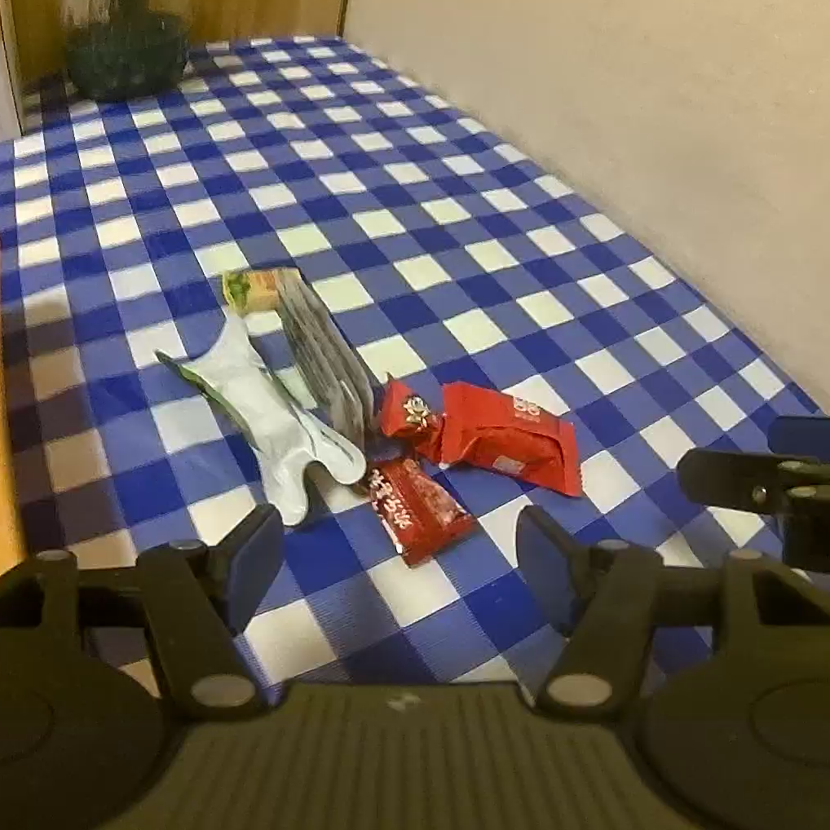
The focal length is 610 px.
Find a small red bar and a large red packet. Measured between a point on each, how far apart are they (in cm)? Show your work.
Small red bar: at (413, 509), depth ≈ 24.0 cm
Large red packet: at (504, 437), depth ≈ 26.3 cm
Offset across the image ≈ 4.8 cm
Depth offset = 26.3 - 24.0 = 2.3 cm
Straight-line distance = sqrt(offset across the image^2 + depth offset^2) = sqrt(4.8^2 + 2.3^2) = 5.3 cm
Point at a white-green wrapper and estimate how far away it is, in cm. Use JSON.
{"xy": [276, 408], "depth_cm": 25.3}
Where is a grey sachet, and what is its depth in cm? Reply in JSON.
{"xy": [329, 359], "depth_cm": 25.3}
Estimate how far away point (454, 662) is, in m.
0.211
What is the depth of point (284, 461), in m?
0.235
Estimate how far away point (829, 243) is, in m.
0.311
